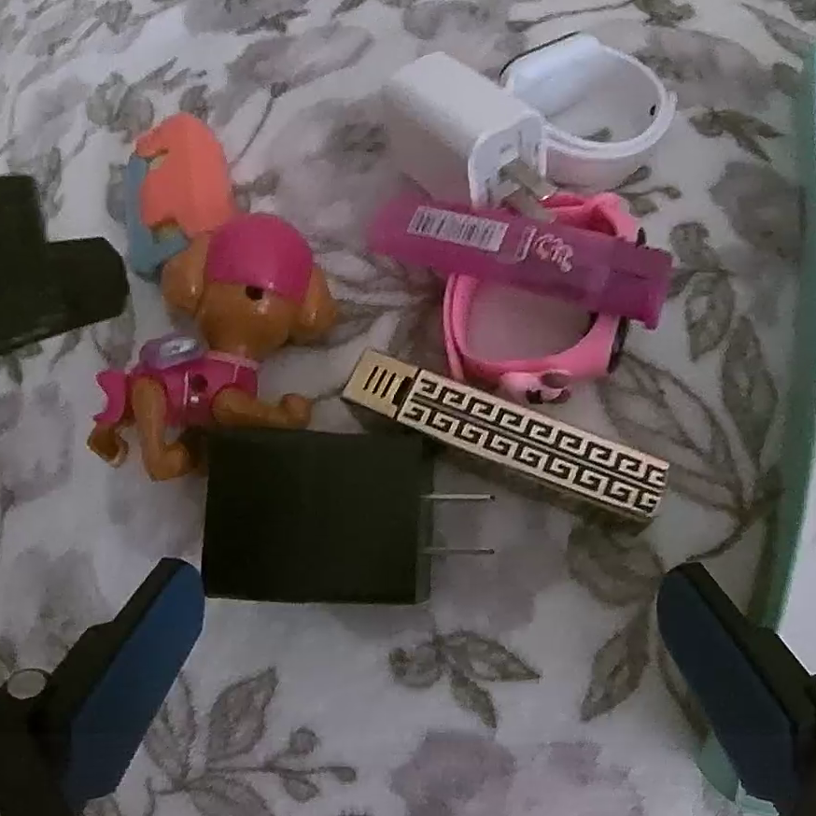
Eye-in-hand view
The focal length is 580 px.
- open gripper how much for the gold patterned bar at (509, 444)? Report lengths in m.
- Approx. 0.015 m.
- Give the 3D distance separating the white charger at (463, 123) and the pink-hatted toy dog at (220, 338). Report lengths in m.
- Approx. 0.085 m.
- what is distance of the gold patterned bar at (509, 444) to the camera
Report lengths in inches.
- Approx. 5.1 in.
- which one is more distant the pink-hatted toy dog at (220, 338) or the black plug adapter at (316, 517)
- The pink-hatted toy dog.
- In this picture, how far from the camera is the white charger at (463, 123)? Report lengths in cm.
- Approx. 13.4 cm.
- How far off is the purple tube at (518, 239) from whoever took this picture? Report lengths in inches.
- Approx. 5.4 in.
